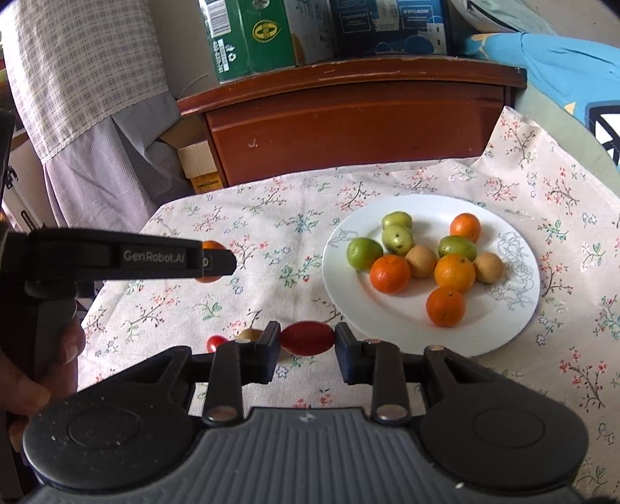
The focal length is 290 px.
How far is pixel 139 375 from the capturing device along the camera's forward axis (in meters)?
0.07

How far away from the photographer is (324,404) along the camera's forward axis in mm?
176

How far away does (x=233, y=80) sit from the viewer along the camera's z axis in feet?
1.06

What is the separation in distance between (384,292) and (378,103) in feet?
0.84

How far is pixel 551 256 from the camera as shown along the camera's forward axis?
219mm

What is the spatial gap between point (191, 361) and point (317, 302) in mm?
167

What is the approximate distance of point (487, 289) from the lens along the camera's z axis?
0.21 meters

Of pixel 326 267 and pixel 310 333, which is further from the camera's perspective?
pixel 326 267

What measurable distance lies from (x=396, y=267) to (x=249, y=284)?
0.460 ft

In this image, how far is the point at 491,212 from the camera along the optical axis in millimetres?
266

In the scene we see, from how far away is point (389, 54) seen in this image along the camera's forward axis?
1.475 ft

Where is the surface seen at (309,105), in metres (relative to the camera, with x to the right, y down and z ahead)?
(0.005, -0.205, 0.342)

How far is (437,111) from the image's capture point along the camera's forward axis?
1.053 ft

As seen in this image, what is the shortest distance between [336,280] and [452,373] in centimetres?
17.5

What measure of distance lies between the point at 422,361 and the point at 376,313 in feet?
0.42

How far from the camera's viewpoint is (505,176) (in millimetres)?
320

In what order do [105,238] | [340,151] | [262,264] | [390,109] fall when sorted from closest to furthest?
[105,238] < [262,264] < [390,109] < [340,151]

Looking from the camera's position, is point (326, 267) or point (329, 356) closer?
point (329, 356)

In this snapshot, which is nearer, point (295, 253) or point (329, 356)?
point (329, 356)

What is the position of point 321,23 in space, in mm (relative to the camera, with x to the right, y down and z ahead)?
(28, -430, 393)

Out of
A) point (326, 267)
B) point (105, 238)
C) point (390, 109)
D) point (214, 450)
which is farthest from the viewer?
point (390, 109)

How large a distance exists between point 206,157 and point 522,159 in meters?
0.56

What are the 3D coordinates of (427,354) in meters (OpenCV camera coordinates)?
(0.039, 0.030, 0.082)
